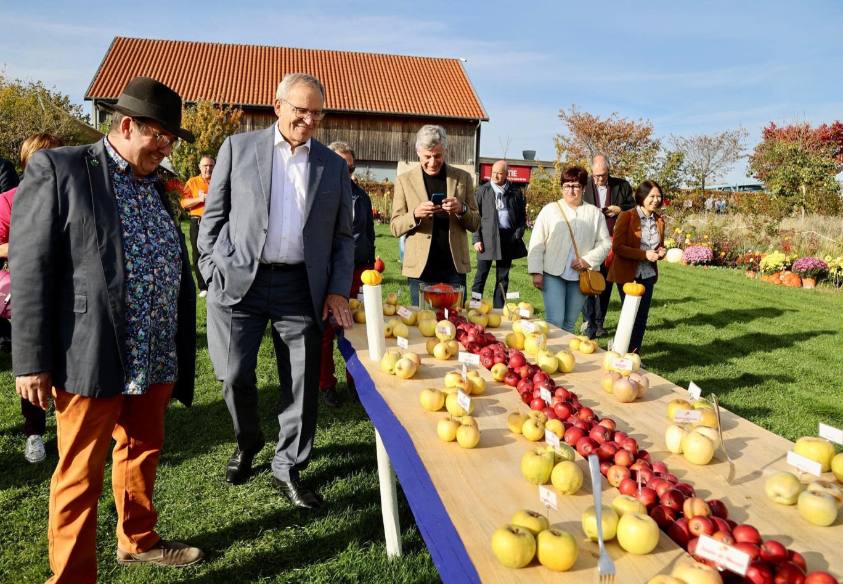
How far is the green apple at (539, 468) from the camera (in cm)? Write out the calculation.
Edge pixels: (537, 447), (537, 484)
Actual span ≈ 10.2 cm
Span in the image = 484 − 447 = 37 px
Focal length ≈ 550 px
Distance = focal length × actual span / span in the image = 550 × 10.2 / 37 = 151.6 cm
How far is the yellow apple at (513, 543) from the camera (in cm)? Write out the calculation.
Edge pixels: (491, 546), (536, 546)
Actual span ≈ 9.6 cm
Span in the image = 536 − 491 = 45 px
Distance = focal length × actual span / span in the image = 550 × 9.6 / 45 = 117.3 cm
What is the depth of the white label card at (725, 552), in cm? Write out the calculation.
Edge pixels: (696, 543), (748, 566)
Actual span ≈ 11.2 cm
Span in the image = √((748 − 696)² + (566 − 543)²) = 57 px
Distance = focal length × actual span / span in the image = 550 × 11.2 / 57 = 108.1 cm
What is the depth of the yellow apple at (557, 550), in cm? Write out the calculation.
Edge pixels: (557, 528), (557, 571)
Actual span ≈ 9.1 cm
Span in the image = 571 − 528 = 43 px
Distance = focal length × actual span / span in the image = 550 × 9.1 / 43 = 116.4 cm
